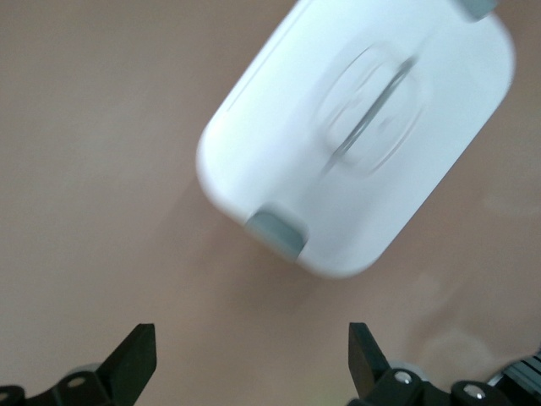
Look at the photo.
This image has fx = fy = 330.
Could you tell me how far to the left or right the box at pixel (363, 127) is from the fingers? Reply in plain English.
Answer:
The lateral offset of the box at pixel (363, 127) from the gripper fingertips is 105 mm to the right.
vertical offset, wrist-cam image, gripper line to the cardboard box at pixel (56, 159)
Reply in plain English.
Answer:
I can't find the cardboard box in this picture.
